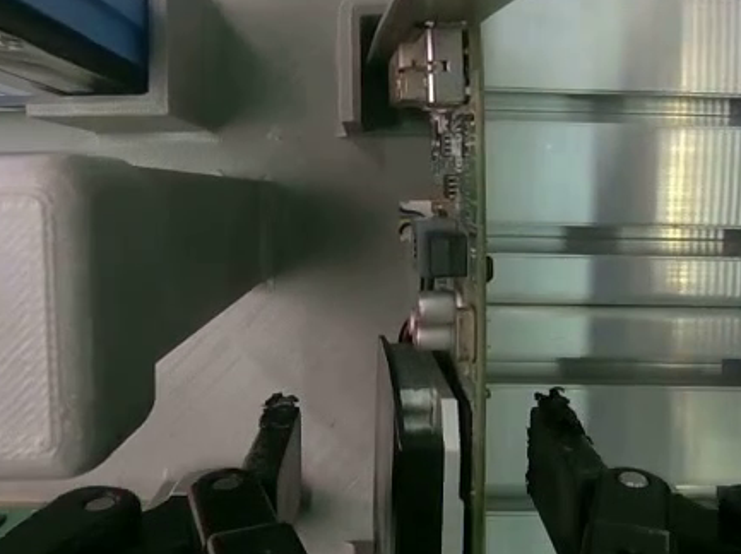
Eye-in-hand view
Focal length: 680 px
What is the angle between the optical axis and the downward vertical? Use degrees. 8 deg
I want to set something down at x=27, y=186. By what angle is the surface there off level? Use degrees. 24 deg
